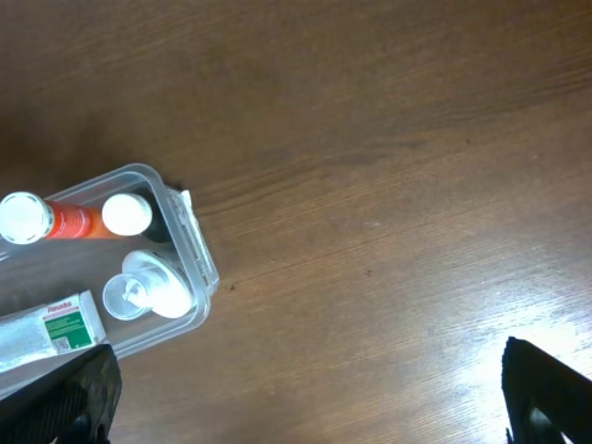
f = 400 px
**Question:** Could you work out how far sideways the hand needs to shift to line up with the white cap at 127,211? Round it. Answer in a sentence.
**Answer:** The lateral offset of the white cap at 127,211 from the gripper fingertips is 0.12 m left.

**Question:** After a 0.4 m push forward along its pointing axis, is the end effector still shy of the white cap at 127,211?
**Answer:** no

